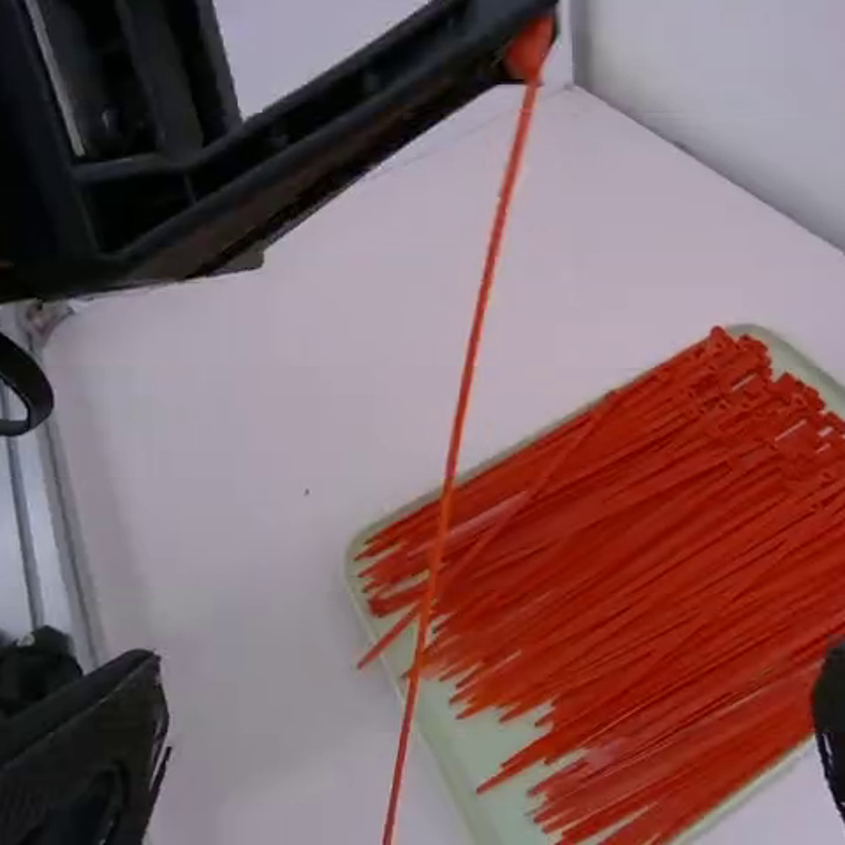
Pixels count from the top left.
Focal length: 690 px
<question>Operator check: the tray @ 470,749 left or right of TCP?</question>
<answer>Left</answer>
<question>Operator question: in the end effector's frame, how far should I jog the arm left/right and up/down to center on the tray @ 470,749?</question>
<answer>Left 1.3 centimeters / down 26.6 centimeters</answer>
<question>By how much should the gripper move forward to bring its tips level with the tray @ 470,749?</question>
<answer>20.7 centimeters</answer>
